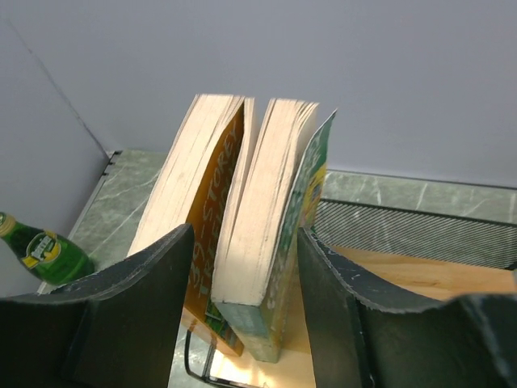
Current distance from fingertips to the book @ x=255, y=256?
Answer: The gap is 1.2 centimetres.
